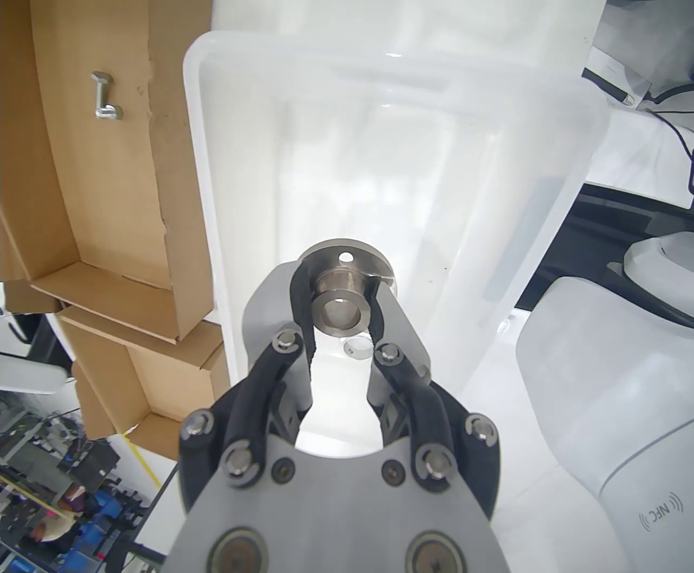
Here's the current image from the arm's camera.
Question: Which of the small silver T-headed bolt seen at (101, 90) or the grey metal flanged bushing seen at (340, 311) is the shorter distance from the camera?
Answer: Checking the small silver T-headed bolt seen at (101, 90) against the grey metal flanged bushing seen at (340, 311), the one with less depth is the grey metal flanged bushing.

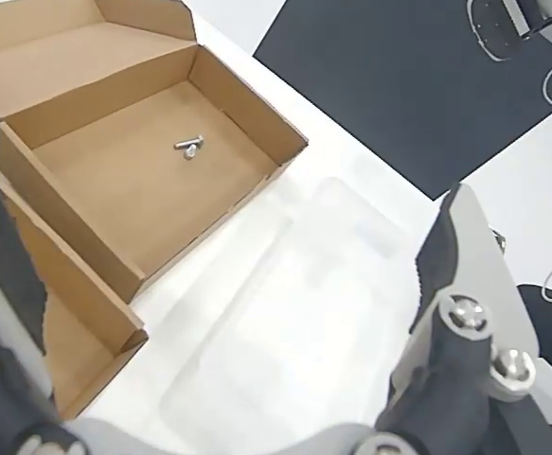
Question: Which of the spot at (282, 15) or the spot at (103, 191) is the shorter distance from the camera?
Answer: Checking the spot at (282, 15) against the spot at (103, 191), the one with less depth is the spot at (103, 191).

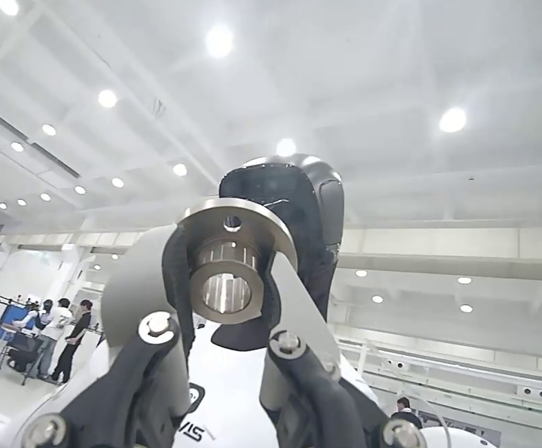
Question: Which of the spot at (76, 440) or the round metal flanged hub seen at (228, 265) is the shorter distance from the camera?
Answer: Checking the spot at (76, 440) against the round metal flanged hub seen at (228, 265), the one with less depth is the spot at (76, 440).

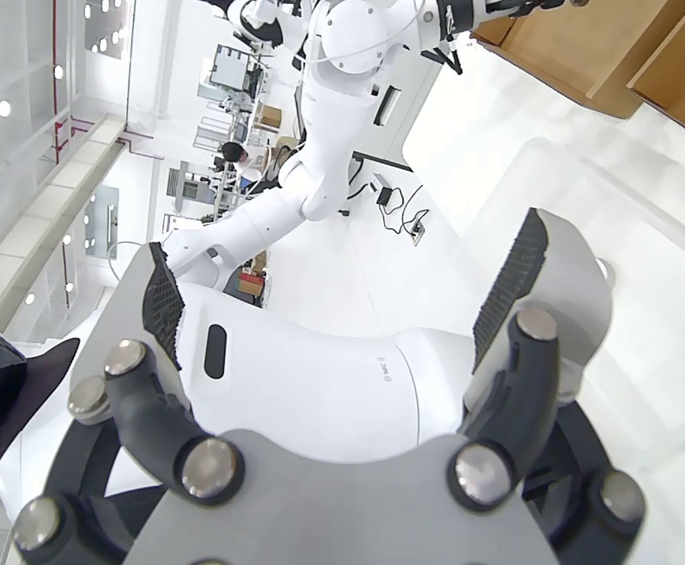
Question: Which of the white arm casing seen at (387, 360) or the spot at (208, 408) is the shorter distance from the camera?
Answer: Checking the white arm casing seen at (387, 360) against the spot at (208, 408), the one with less depth is the spot at (208, 408).

